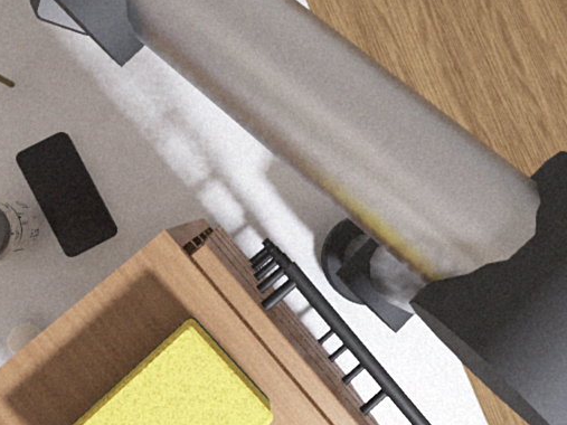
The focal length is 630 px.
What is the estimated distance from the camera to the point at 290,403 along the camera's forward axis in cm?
37.4

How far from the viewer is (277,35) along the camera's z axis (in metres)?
0.290

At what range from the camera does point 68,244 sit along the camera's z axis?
2.619ft

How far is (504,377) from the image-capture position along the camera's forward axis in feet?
0.791

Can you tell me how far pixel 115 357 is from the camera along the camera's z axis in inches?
14.41

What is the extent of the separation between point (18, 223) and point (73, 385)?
41.3 cm

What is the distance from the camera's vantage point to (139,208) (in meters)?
0.813

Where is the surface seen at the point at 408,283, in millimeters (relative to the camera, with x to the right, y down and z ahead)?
(88, 50, 445)

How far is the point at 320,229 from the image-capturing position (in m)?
0.831

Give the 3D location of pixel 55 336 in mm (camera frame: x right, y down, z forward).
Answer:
(-131, 71, 363)

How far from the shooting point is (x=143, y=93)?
81.2 cm

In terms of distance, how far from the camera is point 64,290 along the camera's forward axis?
2.645ft

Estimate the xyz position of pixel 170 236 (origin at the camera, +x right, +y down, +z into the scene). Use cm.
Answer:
(-6.6, 1.4, 36.7)
